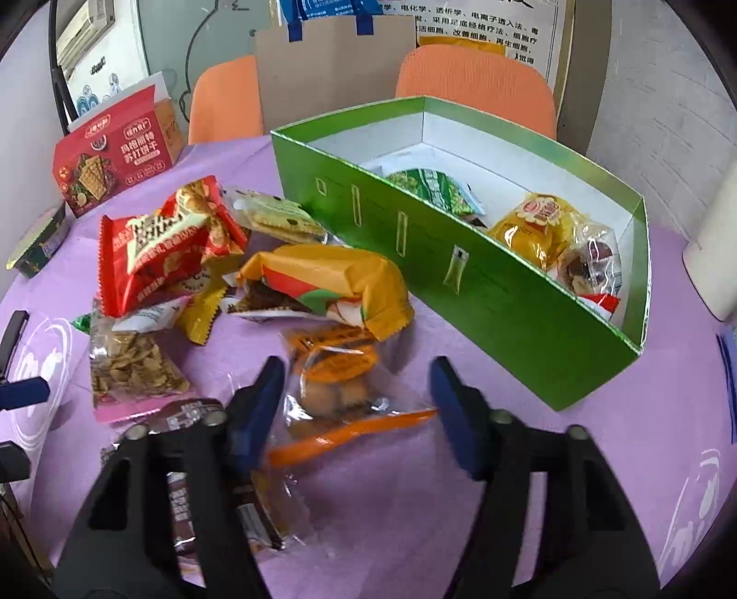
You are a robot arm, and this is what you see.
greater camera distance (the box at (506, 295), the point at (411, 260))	The point at (411, 260)
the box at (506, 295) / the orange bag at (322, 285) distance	0.08 m
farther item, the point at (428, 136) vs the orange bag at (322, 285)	The point at (428, 136)
